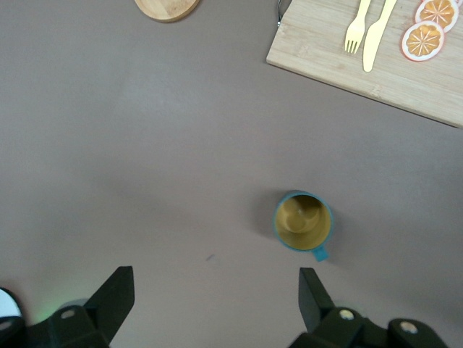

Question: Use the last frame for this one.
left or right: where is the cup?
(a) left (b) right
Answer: (b)

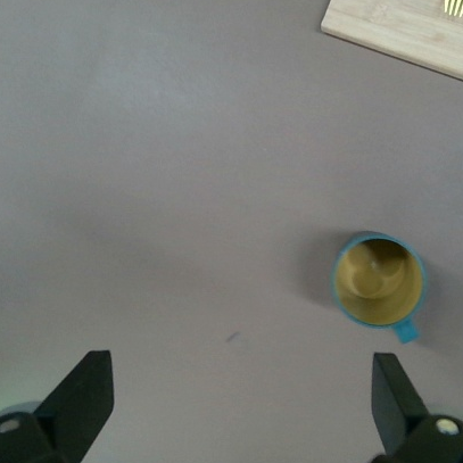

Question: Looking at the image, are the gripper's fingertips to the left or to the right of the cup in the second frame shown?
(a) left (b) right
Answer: (a)

